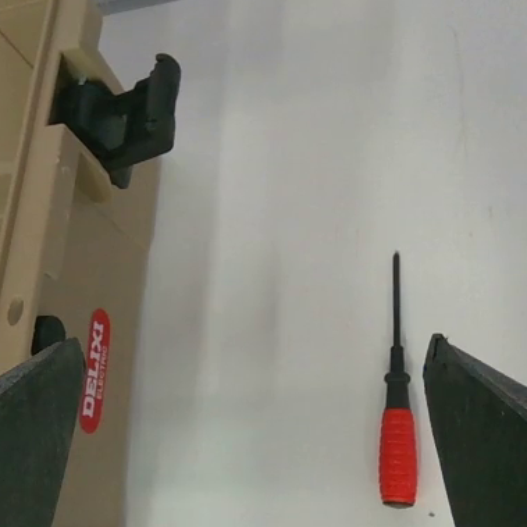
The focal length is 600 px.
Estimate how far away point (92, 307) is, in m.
0.38
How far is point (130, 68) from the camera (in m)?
0.56
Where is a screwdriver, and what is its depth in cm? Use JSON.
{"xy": [399, 448], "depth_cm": 35.4}
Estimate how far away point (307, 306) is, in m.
0.42
